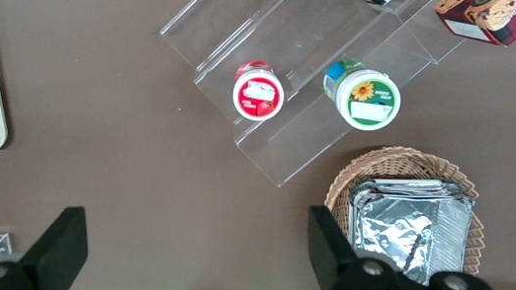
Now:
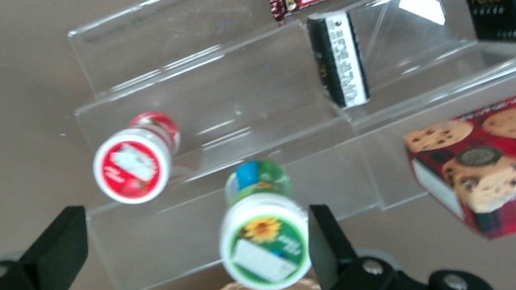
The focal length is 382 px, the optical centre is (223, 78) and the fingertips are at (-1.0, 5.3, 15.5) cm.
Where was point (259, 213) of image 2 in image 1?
[357, 82]
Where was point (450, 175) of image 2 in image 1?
[470, 15]
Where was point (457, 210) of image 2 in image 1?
[483, 37]
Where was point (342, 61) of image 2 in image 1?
out of view
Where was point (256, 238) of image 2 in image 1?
[361, 97]
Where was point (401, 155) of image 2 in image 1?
[436, 20]
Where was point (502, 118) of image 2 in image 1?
out of view
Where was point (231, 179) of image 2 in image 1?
[325, 79]
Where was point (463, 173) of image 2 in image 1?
[478, 10]
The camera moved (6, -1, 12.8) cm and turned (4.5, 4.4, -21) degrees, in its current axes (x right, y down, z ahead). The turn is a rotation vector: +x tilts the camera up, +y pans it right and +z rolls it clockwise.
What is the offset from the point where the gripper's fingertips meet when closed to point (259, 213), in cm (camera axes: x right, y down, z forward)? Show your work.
In image 1: (357, 82)
Lens distortion: small
Corrected for the turn = (357, 82) rotated by (-4.5, -4.4, 21) degrees = (311, 153)
Disparity in y = 153 - 213 = -60 px
Pixels from centre = 153 - 78 = 75 px
Depth = (focal length * move down - pixels from centre * move ahead) / disparity = (382 * (-1) - 75 * 12.8) / (-60) = (-382 - 960) / (-60) = -1342 / (-60) = 22.4 cm
Right of the camera = (x - centre x) * depth / focal length = (259 - 223) * 22.4 / 382 = 2.1 cm
Down from the camera = (y - centre y) * depth / focal length = (213 - 78) * 22.4 / 382 = 7.9 cm
From the fingertips = (right, down, depth) - fingertips = (2.1, 7.9, 22.4) - (-1.0, 5.3, 15.5) = (3.1, 2.6, 6.9) cm
Between the fingers? no
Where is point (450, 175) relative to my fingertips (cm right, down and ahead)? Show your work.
In image 1: (470, 15)
Lens distortion: small
Corrected for the turn = (470, 15) rotated by (-4.5, -4.4, 21) degrees = (431, 130)
Disparity in y = 130 - 175 = -45 px
Pixels from centre = 130 - 78 = 52 px
Depth = (focal length * move down - pixels from centre * move ahead) / disparity = (382 * (-1) - 52 * 12.8) / (-45) = (-382 - 665.6) / (-45) = -1047.6 / (-45) = 23.3 cm
Right of the camera ~ 14.0 cm
Down from the camera ~ 6.0 cm
From the fingertips = (right, down, depth) - fingertips = (14.0, 6.0, 23.3) - (-1.0, 5.3, 15.5) = (15.0, 0.7, 7.8) cm
Between the fingers? no
